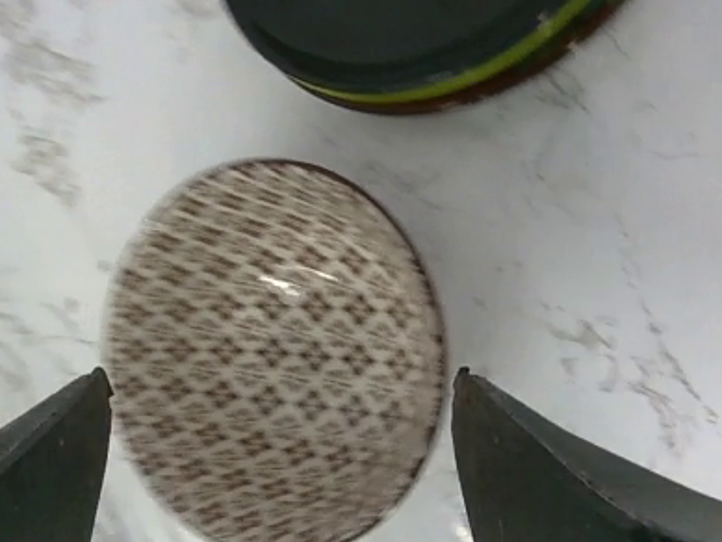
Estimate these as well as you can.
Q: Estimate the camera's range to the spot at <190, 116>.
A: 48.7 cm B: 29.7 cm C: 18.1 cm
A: B
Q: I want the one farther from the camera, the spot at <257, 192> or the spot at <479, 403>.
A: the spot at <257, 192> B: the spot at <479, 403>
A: A
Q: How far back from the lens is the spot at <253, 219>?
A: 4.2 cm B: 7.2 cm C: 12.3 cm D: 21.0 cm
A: D
